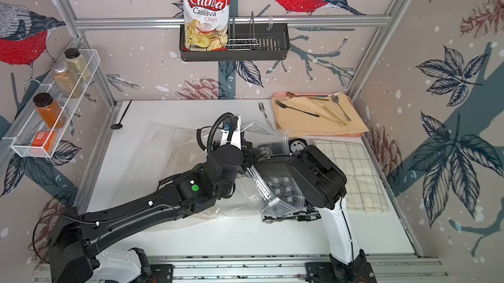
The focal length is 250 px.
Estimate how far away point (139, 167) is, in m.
0.987
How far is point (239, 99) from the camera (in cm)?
127.1
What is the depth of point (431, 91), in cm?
79.1
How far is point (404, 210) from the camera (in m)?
0.917
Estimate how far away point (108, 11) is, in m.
0.946
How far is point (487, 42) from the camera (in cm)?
62.5
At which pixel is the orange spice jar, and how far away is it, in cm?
(47, 106), 66.7 cm
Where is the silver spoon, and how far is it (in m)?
(334, 98), 1.219 m
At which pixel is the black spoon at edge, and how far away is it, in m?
(118, 126), 1.142 m
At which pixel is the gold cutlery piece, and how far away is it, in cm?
(336, 119), 115.1 cm
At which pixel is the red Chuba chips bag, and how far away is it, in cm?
(206, 0), 79.7 cm
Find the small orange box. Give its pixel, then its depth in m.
(41, 139), 0.682 m
